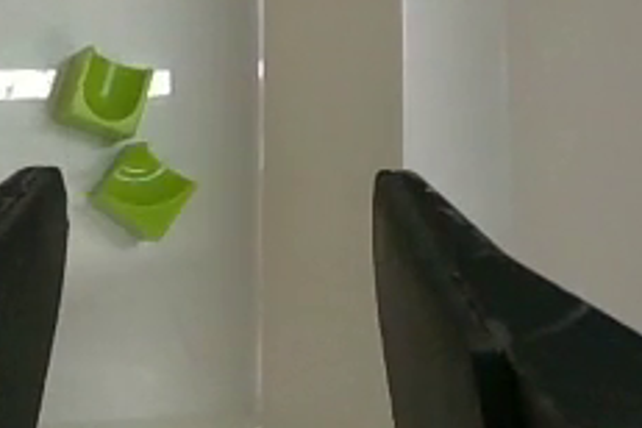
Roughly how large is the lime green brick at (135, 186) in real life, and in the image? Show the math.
Real size: about 1.9 cm
Endpoints: (109, 167), (176, 217)
Size in pixels = sqrt((176 - 109)^2 + (217 - 167)^2) = 84 px
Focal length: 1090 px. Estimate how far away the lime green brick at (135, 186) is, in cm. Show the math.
Distance from the camera = focal length * real size / size in pixels = 1090 * 1.9 / 84 = 24.7 cm
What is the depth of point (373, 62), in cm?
22.8
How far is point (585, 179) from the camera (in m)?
0.283
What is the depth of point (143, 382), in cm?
24.4
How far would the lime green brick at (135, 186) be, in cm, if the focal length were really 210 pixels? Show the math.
Distance from the camera = focal length * real size / size in pixels = 210 * 1.9 / 84 = 4.8 cm
